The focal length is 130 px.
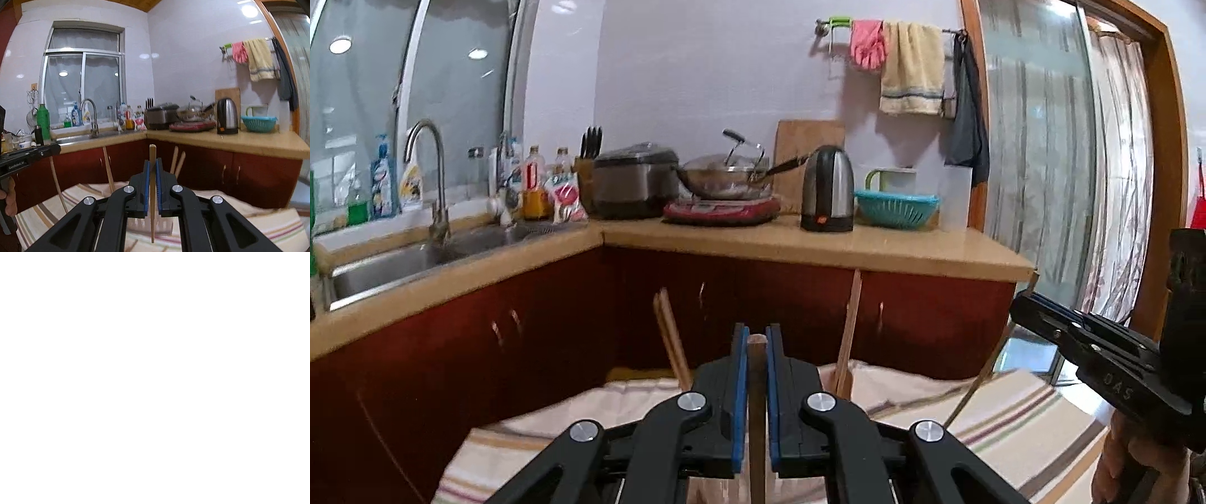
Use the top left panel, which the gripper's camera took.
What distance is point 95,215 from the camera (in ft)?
0.19

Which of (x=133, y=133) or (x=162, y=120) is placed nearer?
(x=133, y=133)

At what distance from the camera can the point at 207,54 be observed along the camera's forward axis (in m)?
1.11

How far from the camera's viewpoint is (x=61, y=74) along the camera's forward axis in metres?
1.24

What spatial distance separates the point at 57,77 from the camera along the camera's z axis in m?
1.21

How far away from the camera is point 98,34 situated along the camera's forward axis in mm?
1490

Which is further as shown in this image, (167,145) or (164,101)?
(164,101)

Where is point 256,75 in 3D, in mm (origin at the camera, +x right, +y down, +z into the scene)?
(796, -406, 721)

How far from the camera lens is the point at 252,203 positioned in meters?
0.42

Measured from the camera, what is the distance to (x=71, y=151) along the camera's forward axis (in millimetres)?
705

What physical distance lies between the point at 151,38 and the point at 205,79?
126.4 cm

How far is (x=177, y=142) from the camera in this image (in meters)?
0.81

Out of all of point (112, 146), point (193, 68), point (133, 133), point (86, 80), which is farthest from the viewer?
point (86, 80)

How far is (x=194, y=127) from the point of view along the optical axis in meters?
0.88

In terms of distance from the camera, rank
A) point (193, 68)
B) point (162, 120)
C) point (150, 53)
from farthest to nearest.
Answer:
point (150, 53) → point (193, 68) → point (162, 120)

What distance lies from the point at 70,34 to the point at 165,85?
1640 millimetres

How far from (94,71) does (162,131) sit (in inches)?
49.65

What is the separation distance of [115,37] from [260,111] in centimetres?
214.0

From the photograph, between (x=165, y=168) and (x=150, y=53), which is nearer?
(x=165, y=168)

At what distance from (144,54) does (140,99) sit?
0.73 meters

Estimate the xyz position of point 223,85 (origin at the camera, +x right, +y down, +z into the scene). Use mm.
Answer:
(638, -386, 1052)

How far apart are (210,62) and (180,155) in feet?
3.18

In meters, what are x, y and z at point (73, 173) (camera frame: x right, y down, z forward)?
(-0.557, 0.316, 0.710)
